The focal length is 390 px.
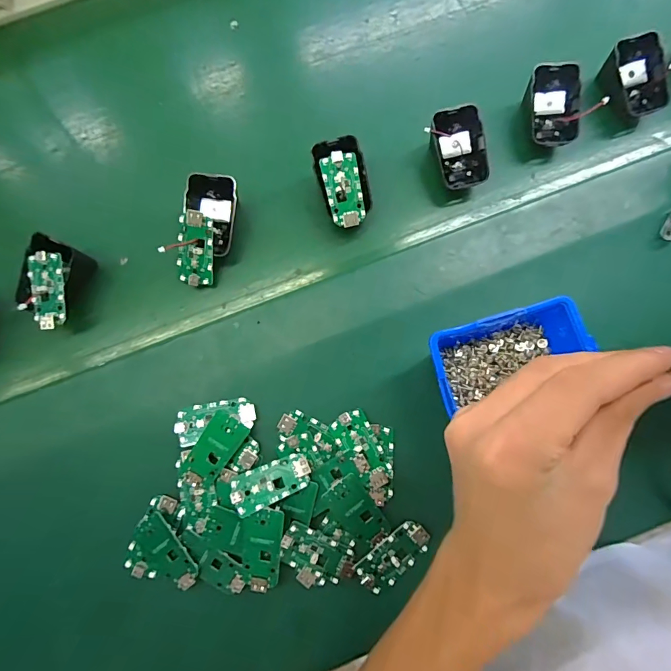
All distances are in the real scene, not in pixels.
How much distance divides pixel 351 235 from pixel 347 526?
10.11 inches

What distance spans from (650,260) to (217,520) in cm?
43.7

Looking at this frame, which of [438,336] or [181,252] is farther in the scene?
[181,252]

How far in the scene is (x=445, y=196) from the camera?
1.248 feet

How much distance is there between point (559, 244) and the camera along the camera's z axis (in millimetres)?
360

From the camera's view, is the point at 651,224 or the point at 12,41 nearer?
the point at 651,224

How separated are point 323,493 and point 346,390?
0.085 metres

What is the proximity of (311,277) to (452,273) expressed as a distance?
12.9 cm

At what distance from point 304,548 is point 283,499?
0.041 metres

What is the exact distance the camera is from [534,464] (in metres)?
0.150

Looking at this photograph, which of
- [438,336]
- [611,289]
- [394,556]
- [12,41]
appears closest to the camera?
[438,336]

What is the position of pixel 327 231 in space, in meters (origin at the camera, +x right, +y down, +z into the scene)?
(-0.007, -0.100, 0.374)

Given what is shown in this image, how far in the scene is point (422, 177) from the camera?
15.15 inches

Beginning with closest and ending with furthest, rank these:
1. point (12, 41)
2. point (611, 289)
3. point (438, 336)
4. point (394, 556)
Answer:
point (438, 336) < point (394, 556) < point (611, 289) < point (12, 41)

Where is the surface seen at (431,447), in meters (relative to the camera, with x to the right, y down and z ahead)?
(0.084, 0.097, 0.338)

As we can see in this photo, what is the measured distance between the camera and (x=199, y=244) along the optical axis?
0.344m

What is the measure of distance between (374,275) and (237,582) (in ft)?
0.914

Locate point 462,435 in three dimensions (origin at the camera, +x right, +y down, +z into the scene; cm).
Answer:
(5.5, 4.3, 16.9)

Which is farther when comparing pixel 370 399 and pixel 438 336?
pixel 370 399

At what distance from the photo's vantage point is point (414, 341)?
342 millimetres

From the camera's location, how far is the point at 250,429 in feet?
1.074

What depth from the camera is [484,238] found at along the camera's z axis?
0.359 metres

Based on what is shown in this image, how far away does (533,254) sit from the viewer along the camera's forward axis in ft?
1.172
